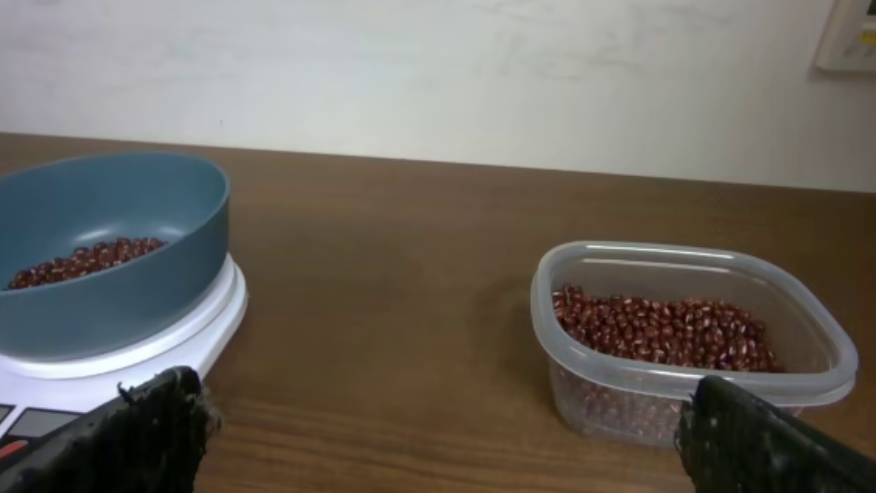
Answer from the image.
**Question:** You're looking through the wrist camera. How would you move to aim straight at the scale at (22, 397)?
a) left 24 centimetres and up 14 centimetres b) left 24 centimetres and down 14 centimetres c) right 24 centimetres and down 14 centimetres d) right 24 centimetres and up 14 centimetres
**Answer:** b

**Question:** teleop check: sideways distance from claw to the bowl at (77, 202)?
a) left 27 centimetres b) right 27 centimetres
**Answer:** a

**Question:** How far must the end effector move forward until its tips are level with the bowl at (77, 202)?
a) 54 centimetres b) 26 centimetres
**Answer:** b

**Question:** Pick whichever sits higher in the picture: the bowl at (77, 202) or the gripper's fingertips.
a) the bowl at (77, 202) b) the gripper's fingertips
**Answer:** a

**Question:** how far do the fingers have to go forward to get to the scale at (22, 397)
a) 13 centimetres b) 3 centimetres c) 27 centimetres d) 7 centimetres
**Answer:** a

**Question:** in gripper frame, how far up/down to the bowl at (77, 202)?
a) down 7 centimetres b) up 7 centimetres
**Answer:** a

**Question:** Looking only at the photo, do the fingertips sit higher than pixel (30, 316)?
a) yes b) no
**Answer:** b

